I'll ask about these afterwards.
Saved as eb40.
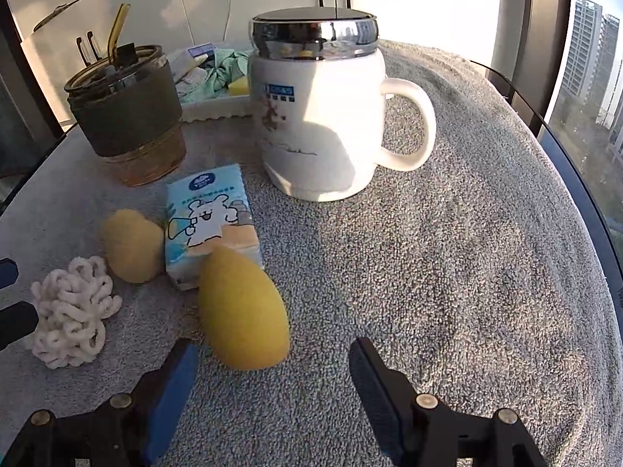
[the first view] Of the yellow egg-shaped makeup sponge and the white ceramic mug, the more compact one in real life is the yellow egg-shaped makeup sponge.
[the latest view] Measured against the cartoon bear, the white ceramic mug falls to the right in the image.
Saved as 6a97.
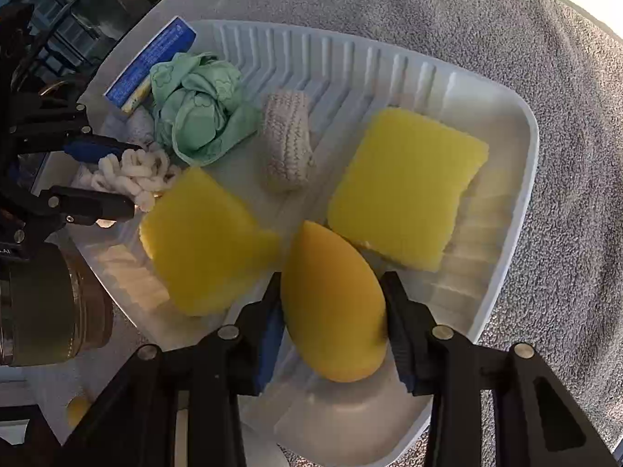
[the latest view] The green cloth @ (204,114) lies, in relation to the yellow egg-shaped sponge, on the left side of it in the image.
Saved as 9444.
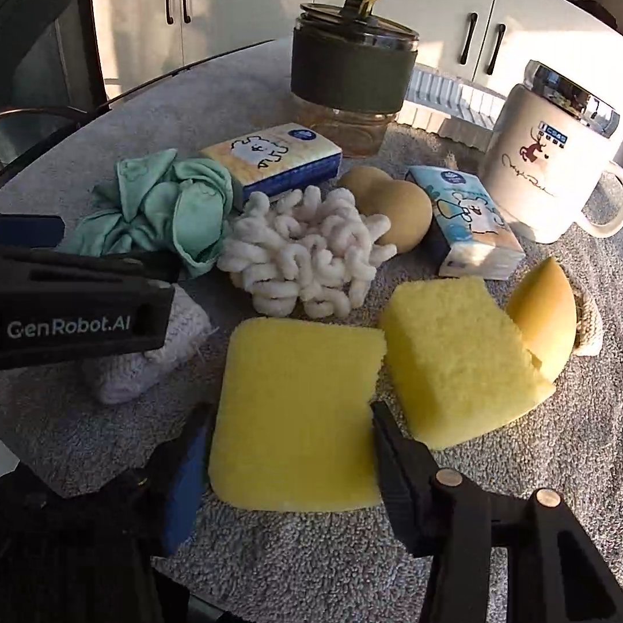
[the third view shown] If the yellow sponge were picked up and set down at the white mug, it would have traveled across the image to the right.
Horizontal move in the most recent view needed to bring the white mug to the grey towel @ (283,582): left.
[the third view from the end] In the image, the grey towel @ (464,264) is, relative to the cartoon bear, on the right.
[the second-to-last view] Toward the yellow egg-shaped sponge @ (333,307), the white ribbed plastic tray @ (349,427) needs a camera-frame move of 8 mm to the left, 73 mm up and 15 mm back.
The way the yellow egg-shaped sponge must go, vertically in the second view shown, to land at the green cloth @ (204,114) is up.
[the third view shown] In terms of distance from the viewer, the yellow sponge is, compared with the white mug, closer.
